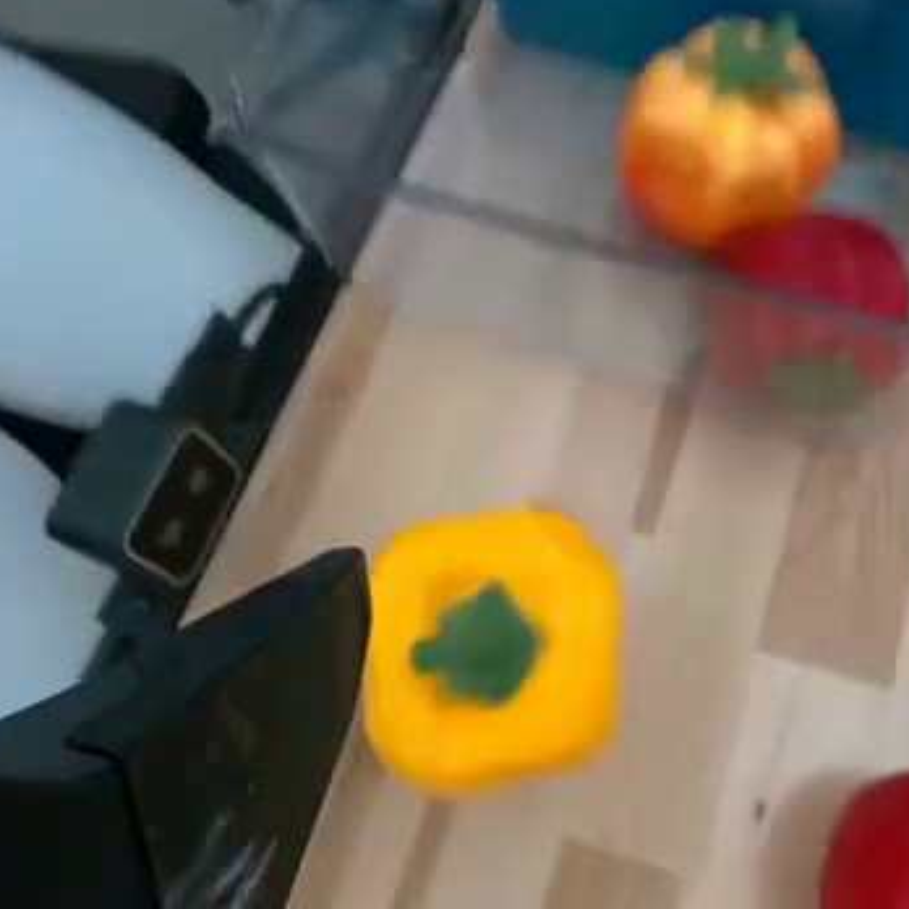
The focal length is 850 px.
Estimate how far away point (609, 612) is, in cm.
21.9
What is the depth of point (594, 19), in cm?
34.9
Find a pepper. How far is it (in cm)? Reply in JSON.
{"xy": [492, 641], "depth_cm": 21.1}
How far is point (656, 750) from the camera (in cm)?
27.2
